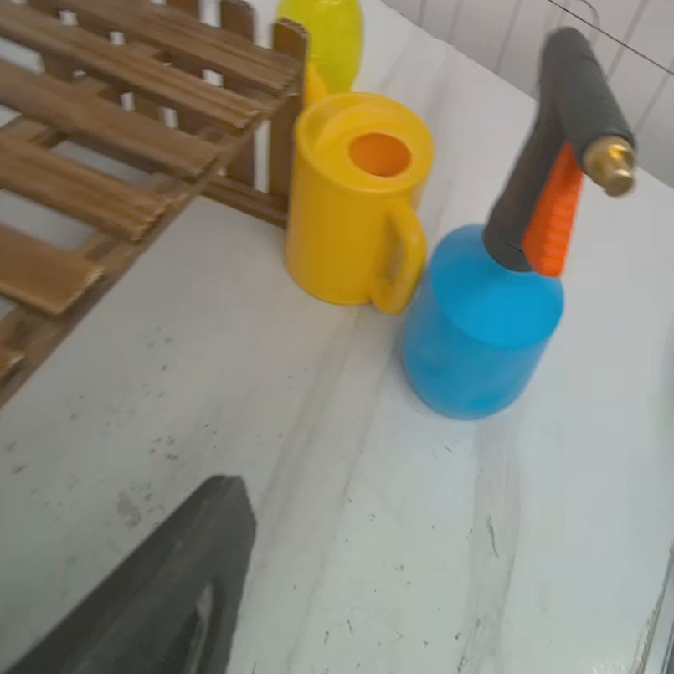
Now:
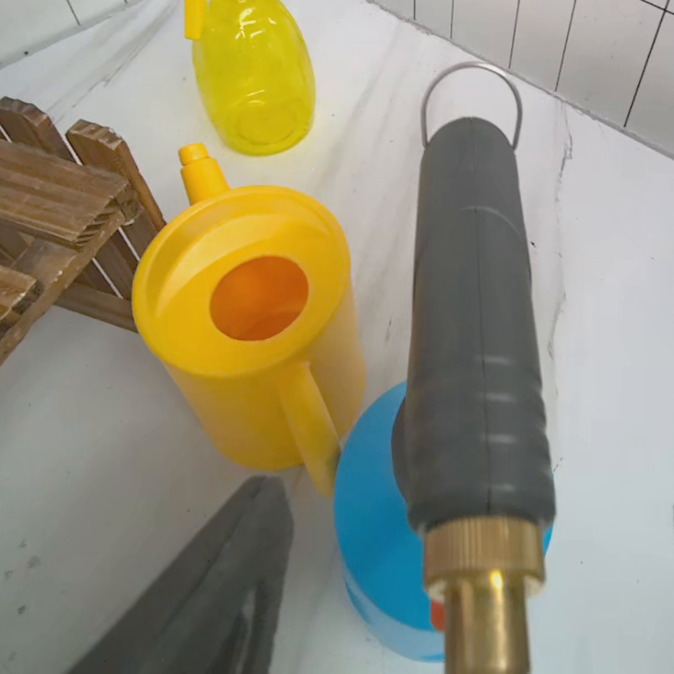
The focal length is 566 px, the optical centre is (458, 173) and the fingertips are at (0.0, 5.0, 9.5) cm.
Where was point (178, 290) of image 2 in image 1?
[328, 138]
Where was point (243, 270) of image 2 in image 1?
[367, 139]
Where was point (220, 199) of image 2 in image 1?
[349, 94]
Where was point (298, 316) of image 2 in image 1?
[405, 171]
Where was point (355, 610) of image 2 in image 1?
[410, 391]
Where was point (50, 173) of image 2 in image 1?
[250, 50]
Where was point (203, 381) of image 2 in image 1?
[344, 194]
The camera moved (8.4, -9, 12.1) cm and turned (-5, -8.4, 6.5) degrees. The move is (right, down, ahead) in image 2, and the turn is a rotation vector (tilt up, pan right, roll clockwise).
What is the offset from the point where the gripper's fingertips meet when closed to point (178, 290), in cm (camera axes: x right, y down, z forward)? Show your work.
In image 1: (328, 138)
Lens distortion: small
With the camera's turn undone = (328, 138) rotated by (5, 8.4, -6.5) degrees = (406, 100)
Shift in x = 406 - 178 = 228 px
Pixels from centre = 406 - 458 = -52 px
Depth = (focal length * move right - pixels from centre * move ahead) / shift = (566 * 8.4 - (-52) * 12.1) / 228 = (4754.4 - (-629.2)) / 228 = 5383.6 / 228 = 23.6 cm
Right of the camera ~ -11.7 cm
Down from the camera ~ 4.6 cm
From the fingertips = (right, down, depth) - fingertips = (-11.7, 4.6, 23.6) - (0.0, 5.0, 9.5) = (-11.7, -0.4, 14.1) cm
If I closed now, would that point be between the fingertips? no
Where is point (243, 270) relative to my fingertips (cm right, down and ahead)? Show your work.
In image 1: (367, 139)
Lens distortion: small
With the camera's turn undone = (367, 139) rotated by (5, 8.4, -6.5) degrees = (444, 96)
Shift in x = 444 - 243 = 201 px
Pixels from centre = 444 - 458 = -14 px
Depth = (focal length * move right - pixels from centre * move ahead) / shift = (566 * 8.4 - (-14) * 12.1) / 201 = (4754.4 - (-169.4)) / 201 = 4923.8 / 201 = 24.5 cm
Right of the camera ~ -9.4 cm
Down from the camera ~ 4.0 cm
From the fingertips = (right, down, depth) - fingertips = (-9.4, 4.0, 24.5) - (0.0, 5.0, 9.5) = (-9.4, -1.0, 15.0) cm
If I closed now, would that point be between the fingertips? no
